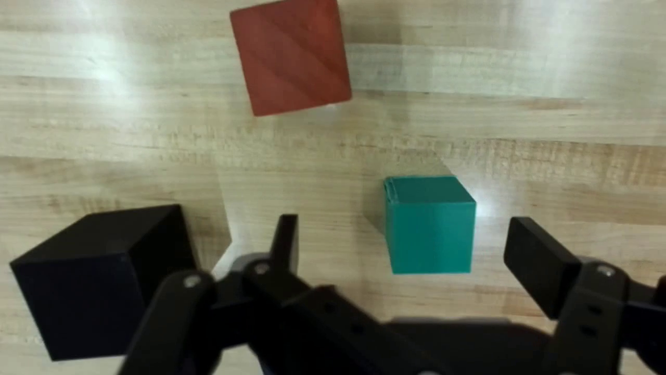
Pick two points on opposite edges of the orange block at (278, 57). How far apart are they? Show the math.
Actual span ~ 4.7 cm
Edges: (241, 64), (344, 45)
Span in the image = sqrt((344 - 241)**2 + (64 - 45)**2) = 105 px
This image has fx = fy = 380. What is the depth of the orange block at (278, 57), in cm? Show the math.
Depth = focal length * actual span / span in the image = 380 * 4.7 / 105 = 17.0 cm
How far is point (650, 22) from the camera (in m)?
0.21
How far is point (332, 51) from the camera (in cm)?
16.8
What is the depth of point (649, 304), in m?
0.11
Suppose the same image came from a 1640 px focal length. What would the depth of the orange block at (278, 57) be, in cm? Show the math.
Depth = focal length * actual span / span in the image = 1640 * 4.7 / 105 = 73.4 cm
